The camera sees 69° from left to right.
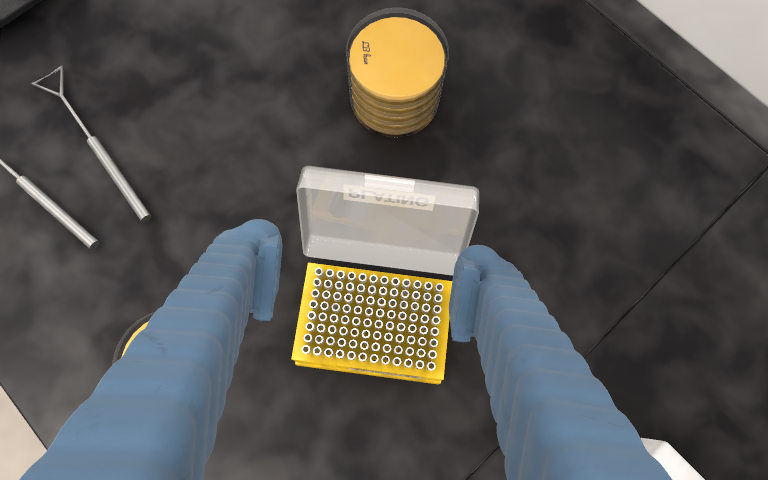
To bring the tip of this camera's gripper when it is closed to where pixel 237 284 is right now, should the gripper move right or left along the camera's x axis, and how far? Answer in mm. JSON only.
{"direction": "left", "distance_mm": 44}

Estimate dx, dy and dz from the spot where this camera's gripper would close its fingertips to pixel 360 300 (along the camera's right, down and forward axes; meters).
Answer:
(-0.010, 0.030, 0.167)

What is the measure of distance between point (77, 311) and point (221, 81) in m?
0.257

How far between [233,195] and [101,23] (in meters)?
0.242

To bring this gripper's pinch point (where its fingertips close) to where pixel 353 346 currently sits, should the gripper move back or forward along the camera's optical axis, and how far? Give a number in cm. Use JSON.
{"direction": "forward", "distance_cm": 17.6}

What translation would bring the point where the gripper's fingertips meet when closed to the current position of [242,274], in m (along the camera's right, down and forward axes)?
(-0.046, -0.007, -0.085)

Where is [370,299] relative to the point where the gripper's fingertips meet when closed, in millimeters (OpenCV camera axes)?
(-2, 28, 153)

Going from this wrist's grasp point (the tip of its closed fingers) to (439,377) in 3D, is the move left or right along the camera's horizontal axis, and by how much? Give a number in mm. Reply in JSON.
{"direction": "right", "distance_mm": 53}

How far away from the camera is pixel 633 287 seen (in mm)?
509

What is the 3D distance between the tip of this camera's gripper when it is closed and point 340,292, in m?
0.162

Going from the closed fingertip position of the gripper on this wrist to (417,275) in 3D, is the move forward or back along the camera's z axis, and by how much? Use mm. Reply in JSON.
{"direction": "forward", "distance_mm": 207}

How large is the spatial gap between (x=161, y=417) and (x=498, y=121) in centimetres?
50.0

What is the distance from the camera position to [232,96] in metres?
0.557

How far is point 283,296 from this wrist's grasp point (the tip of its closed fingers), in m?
0.218

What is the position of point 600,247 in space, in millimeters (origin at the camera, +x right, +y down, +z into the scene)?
(201, 7, 519)

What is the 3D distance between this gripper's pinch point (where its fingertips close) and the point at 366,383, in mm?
208

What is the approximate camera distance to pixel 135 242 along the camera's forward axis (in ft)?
1.687

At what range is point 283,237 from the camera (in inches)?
20.37

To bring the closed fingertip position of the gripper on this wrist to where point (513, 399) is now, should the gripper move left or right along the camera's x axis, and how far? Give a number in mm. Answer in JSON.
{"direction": "right", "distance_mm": 46}

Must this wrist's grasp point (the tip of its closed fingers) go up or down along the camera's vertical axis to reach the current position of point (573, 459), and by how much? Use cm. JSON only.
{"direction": "down", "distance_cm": 2.2}
